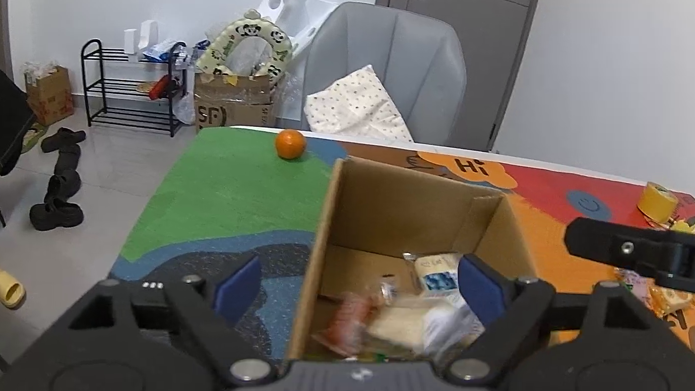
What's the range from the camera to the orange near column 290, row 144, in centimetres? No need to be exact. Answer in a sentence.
In camera coordinates, the orange near column 290, row 144 has a depth of 50 centimetres.
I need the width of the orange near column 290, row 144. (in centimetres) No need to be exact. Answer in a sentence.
The physical width of the orange near column 290, row 144 comes out to 4 centimetres.
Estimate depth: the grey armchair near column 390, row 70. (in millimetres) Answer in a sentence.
The range from the camera to the grey armchair near column 390, row 70 is 1126 millimetres.
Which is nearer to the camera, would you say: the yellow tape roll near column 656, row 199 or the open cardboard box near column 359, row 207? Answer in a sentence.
Of the yellow tape roll near column 656, row 199 and the open cardboard box near column 359, row 207, the camera is closer to the open cardboard box.
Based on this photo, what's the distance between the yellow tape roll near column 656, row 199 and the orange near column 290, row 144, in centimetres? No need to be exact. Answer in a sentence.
The yellow tape roll near column 656, row 199 and the orange near column 290, row 144 are 66 centimetres apart.
